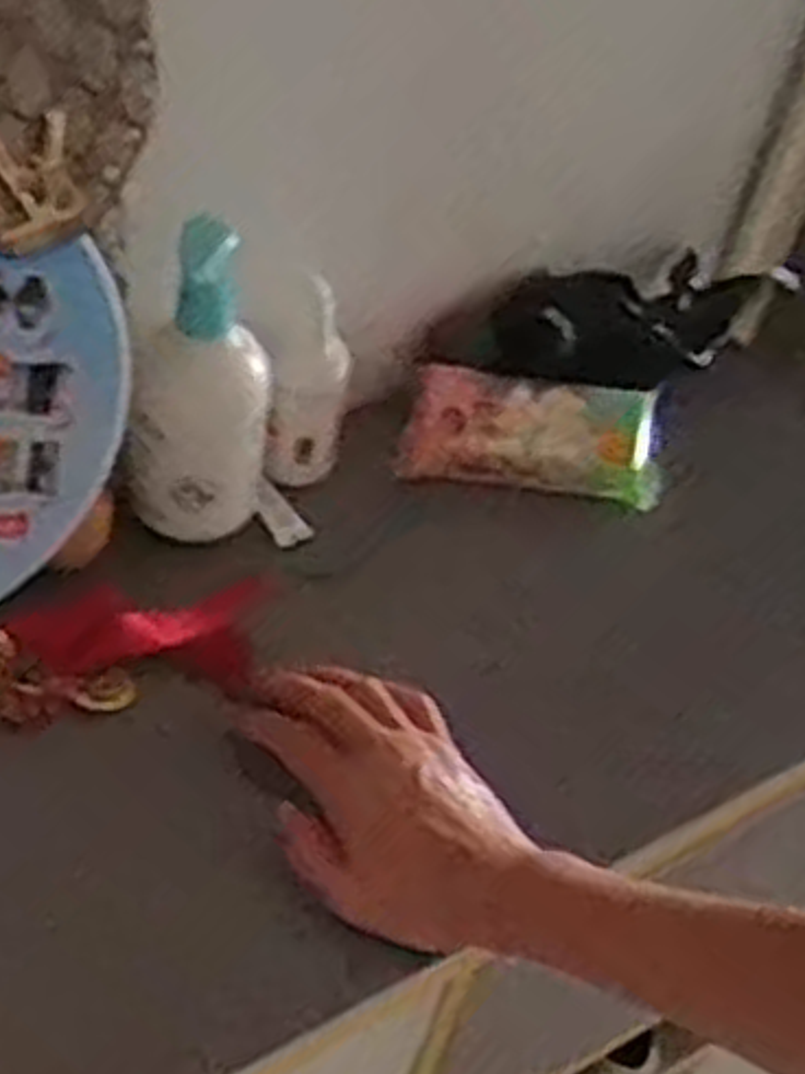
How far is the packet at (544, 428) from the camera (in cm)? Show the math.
Edge pixels: (401, 433), (661, 468)
True size ≈ 13.9 cm
Size in the image = √((661 − 401)² + (468 − 433)²) = 262 px
Focal length ≈ 1480 px
Depth = focal length × true size ÷ size in the image = 1480 × 13.9 ÷ 262 = 78.5 cm
